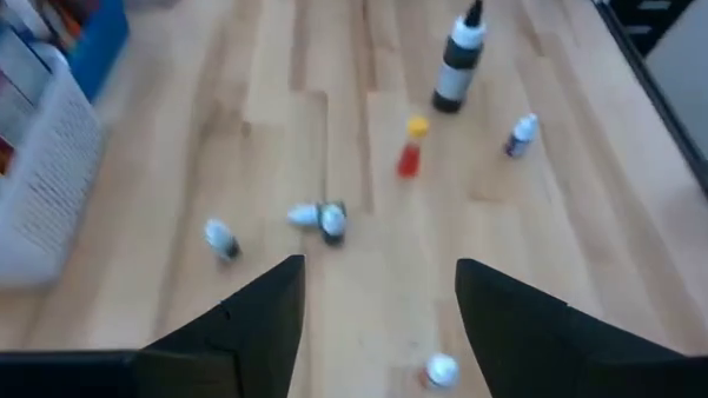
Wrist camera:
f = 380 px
If the gripper slid straight sideways into the small white-capped bottle seen at (528, 125), which side of the small white-capped bottle seen at (528, 125), as the camera sees it, would take the hit, right or left? left
From the wrist camera's view, which side of the small white-capped bottle seen at (528, 125) faces away from the gripper: right or left? right
To put the blue bin seen at (101, 41) dead centre, is aiming the camera a bit more to the right the correct fix? no
